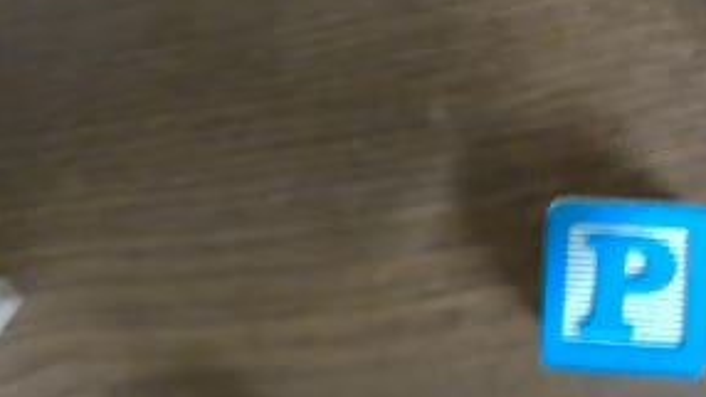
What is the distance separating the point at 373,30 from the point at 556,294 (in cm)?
7.6

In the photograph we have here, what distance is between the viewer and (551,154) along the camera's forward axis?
174 mm

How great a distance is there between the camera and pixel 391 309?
0.184m

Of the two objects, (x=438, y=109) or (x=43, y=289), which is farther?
(x=43, y=289)

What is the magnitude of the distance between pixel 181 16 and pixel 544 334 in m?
0.113

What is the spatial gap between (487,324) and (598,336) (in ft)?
0.129

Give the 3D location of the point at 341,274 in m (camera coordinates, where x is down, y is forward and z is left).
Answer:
(0.017, 0.187, 0.002)

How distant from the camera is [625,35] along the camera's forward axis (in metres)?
0.169

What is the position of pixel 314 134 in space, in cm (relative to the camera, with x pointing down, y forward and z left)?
(-1.5, 18.8, 0.8)

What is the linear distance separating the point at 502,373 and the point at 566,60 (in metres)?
0.072

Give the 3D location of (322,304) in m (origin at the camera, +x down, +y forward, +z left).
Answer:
(0.024, 0.188, 0.006)

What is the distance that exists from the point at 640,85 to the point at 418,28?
52 millimetres

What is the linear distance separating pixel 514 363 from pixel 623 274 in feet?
0.149

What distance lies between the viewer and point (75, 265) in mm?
204

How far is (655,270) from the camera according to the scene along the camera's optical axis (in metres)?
0.139

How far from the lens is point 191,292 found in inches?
7.74

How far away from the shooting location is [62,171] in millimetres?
204

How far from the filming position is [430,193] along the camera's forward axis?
0.595ft

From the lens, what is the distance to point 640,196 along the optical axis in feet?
0.555

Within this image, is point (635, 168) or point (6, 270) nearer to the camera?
point (635, 168)

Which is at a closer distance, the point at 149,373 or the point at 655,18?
the point at 655,18
